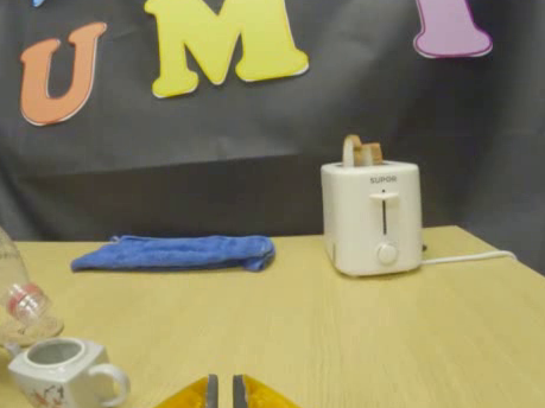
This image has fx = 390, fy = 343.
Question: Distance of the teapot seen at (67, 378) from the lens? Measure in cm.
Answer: 18.4 centimetres.

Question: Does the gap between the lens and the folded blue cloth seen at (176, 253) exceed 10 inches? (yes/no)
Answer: Yes.

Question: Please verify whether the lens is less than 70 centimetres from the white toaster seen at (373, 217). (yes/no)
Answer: Yes.

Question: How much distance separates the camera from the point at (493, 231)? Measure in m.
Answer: 0.628 metres.

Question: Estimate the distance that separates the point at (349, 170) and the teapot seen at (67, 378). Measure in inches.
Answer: 16.7 inches.

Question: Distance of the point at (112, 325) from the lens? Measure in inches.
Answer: 14.9 inches.

